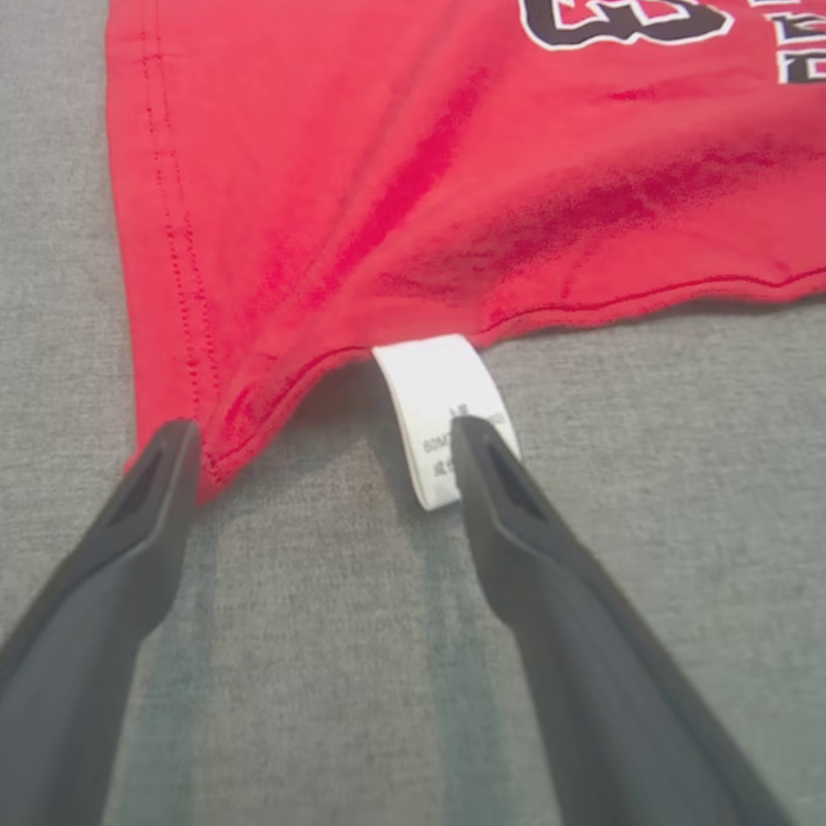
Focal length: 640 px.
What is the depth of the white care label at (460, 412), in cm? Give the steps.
Actual span ≈ 2.1 cm
Edges: (400, 431), (502, 400)
Apparent span = √((502 - 400)² + (431 - 400)²) = 107 px
Distance = focal length · actual span / apparent span = 640 · 2.1 / 107 = 12.6 cm
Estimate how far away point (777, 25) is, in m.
0.219
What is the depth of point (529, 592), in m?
0.075
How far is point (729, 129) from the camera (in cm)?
16.6
